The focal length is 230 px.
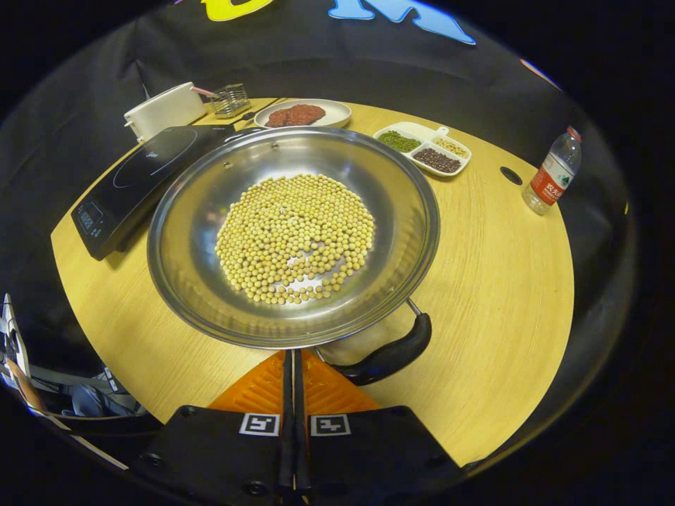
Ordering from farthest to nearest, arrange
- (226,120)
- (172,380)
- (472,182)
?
(226,120) → (472,182) → (172,380)

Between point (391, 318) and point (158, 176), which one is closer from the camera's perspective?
point (391, 318)

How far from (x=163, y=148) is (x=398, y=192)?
43.3 cm

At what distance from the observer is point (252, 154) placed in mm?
222

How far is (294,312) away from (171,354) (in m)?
0.151

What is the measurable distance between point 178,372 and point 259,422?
18.2 centimetres

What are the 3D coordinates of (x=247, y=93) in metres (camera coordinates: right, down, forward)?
(-0.273, -0.638, 0.553)

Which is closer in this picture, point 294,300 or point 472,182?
point 294,300

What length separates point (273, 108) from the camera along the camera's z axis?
41.9cm

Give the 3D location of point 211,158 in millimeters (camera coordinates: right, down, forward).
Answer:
(-132, -121, 199)

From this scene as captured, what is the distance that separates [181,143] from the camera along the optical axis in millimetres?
302

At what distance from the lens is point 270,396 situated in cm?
8.2

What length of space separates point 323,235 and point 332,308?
0.261ft

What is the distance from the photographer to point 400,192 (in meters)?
0.198

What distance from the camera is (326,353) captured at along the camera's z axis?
0.185 m

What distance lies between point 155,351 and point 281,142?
30.8 centimetres

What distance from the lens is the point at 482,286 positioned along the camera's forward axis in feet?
0.721

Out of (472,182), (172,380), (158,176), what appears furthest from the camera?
(472,182)

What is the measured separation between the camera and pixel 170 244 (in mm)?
162

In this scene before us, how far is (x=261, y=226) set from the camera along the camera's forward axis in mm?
219

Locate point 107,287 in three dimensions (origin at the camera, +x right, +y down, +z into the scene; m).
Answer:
(-0.335, 0.058, 0.198)

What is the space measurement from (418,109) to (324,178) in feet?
1.481

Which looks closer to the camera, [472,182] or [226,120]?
[472,182]
